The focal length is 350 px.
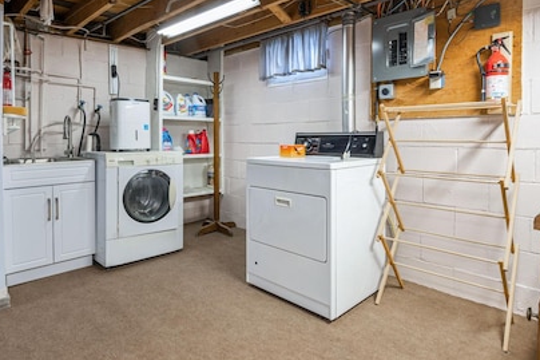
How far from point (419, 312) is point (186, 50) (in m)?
3.79

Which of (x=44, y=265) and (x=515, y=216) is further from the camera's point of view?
(x=44, y=265)

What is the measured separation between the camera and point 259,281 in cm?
278

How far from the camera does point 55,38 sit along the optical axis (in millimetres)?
3357

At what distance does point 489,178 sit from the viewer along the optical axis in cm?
240

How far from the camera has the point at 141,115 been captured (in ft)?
11.1

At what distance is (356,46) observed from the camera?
9.88ft

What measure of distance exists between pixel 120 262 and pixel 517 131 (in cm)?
325

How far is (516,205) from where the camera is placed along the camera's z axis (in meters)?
2.34

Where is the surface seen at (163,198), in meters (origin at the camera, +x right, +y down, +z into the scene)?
(-1.06, 0.17, 3.48)

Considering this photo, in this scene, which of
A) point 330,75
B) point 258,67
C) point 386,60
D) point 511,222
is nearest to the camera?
point 511,222

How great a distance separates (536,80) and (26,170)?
12.2ft

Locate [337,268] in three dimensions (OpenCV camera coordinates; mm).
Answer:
(431, 550, 2321)

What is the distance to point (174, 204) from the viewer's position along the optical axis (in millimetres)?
3509

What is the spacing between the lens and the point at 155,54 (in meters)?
3.72

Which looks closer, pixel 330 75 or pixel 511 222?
pixel 511 222

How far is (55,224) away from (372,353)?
262 cm

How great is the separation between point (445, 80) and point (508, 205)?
95 centimetres

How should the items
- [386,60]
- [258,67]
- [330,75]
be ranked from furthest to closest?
[258,67] → [330,75] → [386,60]

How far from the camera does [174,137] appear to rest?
4.31 m

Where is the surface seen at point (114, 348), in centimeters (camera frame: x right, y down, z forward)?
(-87, 93, 206)

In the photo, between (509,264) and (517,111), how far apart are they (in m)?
1.03

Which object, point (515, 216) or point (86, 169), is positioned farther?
point (86, 169)
